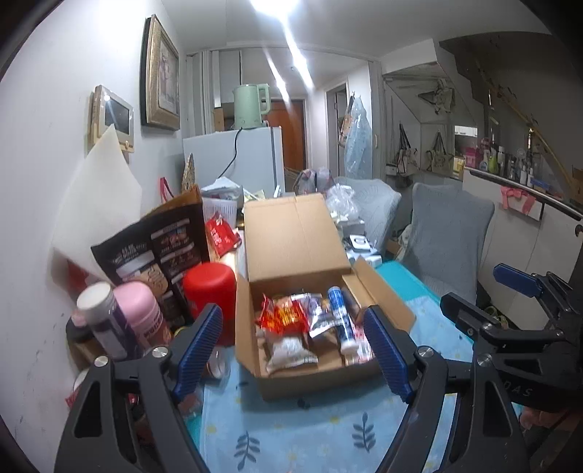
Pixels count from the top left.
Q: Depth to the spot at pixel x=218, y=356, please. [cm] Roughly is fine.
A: ~32cm
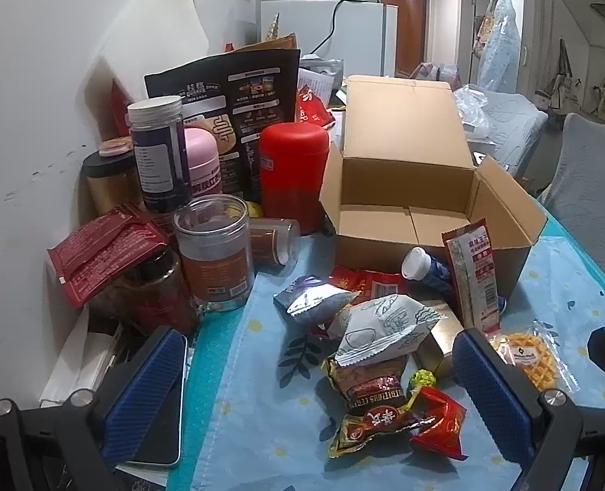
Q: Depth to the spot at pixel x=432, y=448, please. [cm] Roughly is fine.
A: ~20cm
